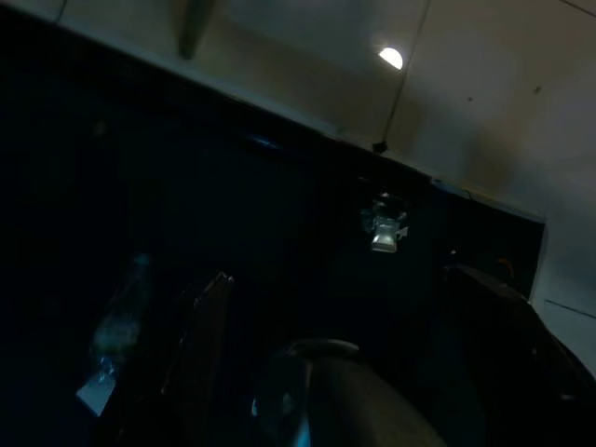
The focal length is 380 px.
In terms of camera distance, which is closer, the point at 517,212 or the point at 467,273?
the point at 467,273

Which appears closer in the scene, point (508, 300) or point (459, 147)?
point (508, 300)

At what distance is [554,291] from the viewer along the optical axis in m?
0.74

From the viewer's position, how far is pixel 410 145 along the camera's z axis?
67.1 cm

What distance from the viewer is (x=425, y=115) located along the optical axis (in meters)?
0.69

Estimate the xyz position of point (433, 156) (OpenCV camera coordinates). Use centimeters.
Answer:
(23.7, -11.8, 68.2)

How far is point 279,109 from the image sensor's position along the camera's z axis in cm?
59.0

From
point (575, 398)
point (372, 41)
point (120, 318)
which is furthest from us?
point (372, 41)

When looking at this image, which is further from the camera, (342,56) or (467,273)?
(342,56)

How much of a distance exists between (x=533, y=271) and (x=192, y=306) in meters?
0.79

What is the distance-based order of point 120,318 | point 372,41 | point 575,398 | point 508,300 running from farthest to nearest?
point 372,41, point 120,318, point 508,300, point 575,398

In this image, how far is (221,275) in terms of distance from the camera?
103mm

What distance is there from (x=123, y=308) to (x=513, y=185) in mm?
703

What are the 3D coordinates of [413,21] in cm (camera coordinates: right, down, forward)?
(20.4, -36.4, 68.6)

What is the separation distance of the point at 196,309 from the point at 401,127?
2.117ft

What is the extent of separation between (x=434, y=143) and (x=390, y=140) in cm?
8.9

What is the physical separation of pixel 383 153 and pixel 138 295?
1.448 ft

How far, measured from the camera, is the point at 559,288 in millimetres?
746

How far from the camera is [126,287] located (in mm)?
499

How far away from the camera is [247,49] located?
1.911 ft

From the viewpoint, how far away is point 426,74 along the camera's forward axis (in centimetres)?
69.1

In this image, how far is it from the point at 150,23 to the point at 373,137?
38.1cm

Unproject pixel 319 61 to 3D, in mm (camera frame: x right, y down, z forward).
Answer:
(30, -265, 626)
